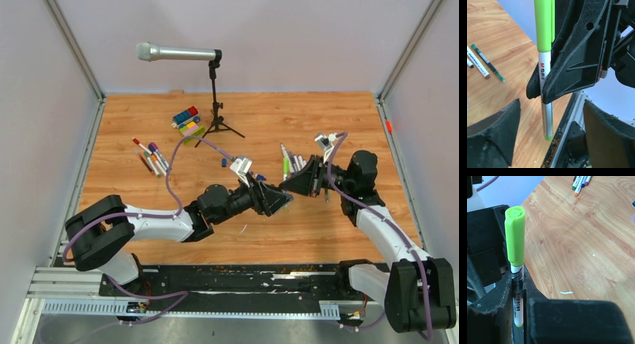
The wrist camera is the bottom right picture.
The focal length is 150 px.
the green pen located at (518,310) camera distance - 13.8 cm
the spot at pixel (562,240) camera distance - 44.8 cm
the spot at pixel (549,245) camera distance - 47.5 cm
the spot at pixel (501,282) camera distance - 11.3 cm
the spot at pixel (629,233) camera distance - 33.6 cm
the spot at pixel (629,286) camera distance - 29.2 cm
